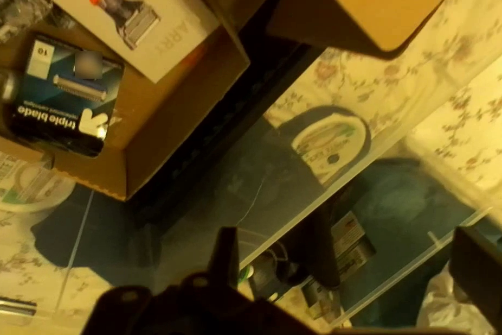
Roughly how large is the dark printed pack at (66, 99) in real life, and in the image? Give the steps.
Real size ≈ 11.8 cm
Opposite edges: (52, 143), (83, 50)
Apparent size = sqrt((83 - 52)^2 + (143 - 50)^2) = 98 px
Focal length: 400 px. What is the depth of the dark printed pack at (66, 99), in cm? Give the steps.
Depth = focal length * real size / apparent size = 400 * 11.8 / 98 = 48.2 cm
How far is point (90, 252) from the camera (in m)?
0.54
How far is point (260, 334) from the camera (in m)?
0.09
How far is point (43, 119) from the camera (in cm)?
47.0
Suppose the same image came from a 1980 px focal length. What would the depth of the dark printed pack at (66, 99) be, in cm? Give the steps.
Depth = focal length * real size / apparent size = 1980 * 11.8 / 98 = 238.4 cm
